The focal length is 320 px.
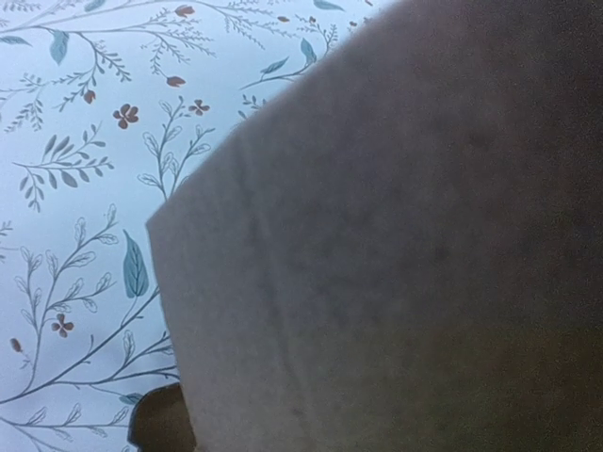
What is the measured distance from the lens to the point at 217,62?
19.8 centimetres

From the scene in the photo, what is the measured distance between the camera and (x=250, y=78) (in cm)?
20.2

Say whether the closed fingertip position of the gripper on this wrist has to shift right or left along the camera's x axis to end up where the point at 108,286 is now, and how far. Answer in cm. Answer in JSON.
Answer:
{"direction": "left", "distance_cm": 9.7}

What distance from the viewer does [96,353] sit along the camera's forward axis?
13.1cm

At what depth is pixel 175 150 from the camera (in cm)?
17.3

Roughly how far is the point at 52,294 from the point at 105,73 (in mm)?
140

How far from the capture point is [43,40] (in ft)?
0.52

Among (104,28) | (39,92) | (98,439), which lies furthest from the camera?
(104,28)

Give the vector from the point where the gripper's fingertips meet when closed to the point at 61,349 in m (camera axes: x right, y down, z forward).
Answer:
(-0.122, 0.013, 0.032)

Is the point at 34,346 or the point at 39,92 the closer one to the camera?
the point at 34,346

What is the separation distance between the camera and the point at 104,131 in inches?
6.35

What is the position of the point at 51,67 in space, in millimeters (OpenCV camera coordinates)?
(-169, -105, 157)

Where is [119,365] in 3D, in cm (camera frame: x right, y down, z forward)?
(-9.1, 7.3, 13.4)

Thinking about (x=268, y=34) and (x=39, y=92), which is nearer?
(x=39, y=92)

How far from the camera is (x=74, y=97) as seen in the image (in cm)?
15.9

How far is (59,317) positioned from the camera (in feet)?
0.42

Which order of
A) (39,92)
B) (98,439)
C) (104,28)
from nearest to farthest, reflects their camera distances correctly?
(98,439), (39,92), (104,28)

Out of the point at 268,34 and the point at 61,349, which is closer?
the point at 61,349

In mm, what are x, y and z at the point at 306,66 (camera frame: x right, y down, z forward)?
(6, -116, 221)

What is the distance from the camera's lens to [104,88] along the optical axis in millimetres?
167

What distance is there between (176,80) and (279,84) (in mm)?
70

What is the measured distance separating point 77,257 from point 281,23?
0.736 feet

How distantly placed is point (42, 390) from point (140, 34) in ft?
0.77

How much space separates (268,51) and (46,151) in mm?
167

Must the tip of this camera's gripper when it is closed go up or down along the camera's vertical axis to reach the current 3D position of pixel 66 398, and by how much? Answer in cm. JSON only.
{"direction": "down", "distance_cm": 3.9}

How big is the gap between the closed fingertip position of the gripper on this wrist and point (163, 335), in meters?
0.09

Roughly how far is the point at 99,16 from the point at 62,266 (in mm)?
186
